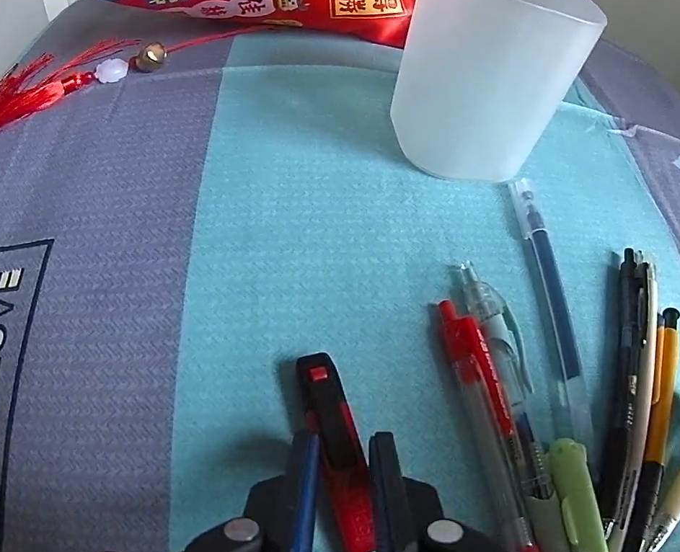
Prompt: Now determine: the red utility knife at (329,411) or the surface at (187,237), which is farther from the camera?
[1] the surface at (187,237)
[2] the red utility knife at (329,411)
Response: [1]

Prompt: How far off is the green highlighter at (571,495) from the blue tablecloth at (274,239)?
[1] 5.5 cm
[2] 8.8 cm
[3] 14.0 cm
Response: [3]

Prompt: Check: the red tassel at (30,94) nearer than 9 cm to camera?
[1] Yes
[2] No
Response: [2]

Prompt: Kindly provide the distance between the surface at (557,155) and the red tassel at (30,94).
[1] 20.3 cm
[2] 30.2 cm
Response: [2]

Prompt: Identify the one closer to the camera: the frosted plastic cup at (491,79) or the green highlighter at (571,495).
[1] the green highlighter
[2] the frosted plastic cup
Response: [1]

Prompt: Compute the depth of the blue tablecloth at (274,239) in camera coordinates.
[1] 31.2 cm
[2] 58.2 cm
[3] 16.7 cm
Response: [3]

